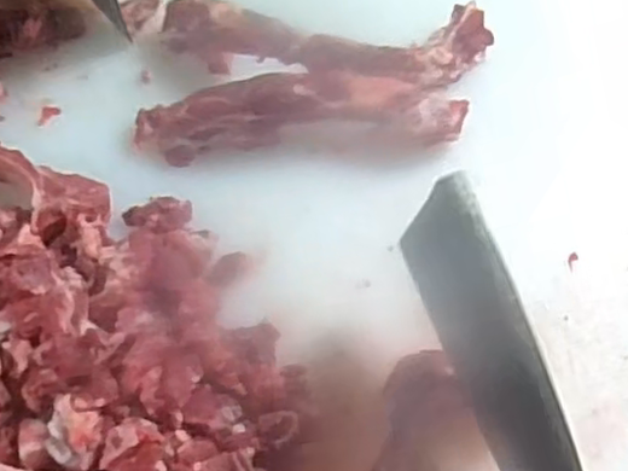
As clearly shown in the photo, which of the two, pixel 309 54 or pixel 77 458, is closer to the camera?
pixel 77 458

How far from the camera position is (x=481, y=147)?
0.70 m

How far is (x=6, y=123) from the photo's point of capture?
69.3 centimetres

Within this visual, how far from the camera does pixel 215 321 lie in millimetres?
602

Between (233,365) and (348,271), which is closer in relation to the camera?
(233,365)

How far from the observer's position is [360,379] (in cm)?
58.8

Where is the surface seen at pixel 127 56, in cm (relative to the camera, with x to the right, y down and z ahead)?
(-16.6, -15.9, 73.6)

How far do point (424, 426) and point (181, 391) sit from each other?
0.537 feet

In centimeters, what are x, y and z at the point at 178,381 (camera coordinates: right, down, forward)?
(-8.9, 9.5, 54.8)

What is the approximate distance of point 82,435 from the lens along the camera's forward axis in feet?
1.72

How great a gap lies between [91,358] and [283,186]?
226mm

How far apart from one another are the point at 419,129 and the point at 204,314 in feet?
0.74

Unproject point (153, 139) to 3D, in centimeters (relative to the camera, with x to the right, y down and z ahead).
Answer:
(-13.2, -8.0, 68.7)

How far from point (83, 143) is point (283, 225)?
18.1 cm

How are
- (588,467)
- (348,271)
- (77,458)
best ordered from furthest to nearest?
1. (348,271)
2. (588,467)
3. (77,458)

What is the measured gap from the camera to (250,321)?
1.994 feet

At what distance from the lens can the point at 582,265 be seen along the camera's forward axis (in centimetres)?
64.1

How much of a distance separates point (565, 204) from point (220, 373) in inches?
12.21

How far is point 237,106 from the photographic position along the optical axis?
666 mm

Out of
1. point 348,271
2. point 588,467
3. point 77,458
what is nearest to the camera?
point 77,458

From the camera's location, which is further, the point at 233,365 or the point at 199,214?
the point at 199,214

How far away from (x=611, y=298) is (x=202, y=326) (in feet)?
1.01

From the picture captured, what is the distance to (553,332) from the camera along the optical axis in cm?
61.7
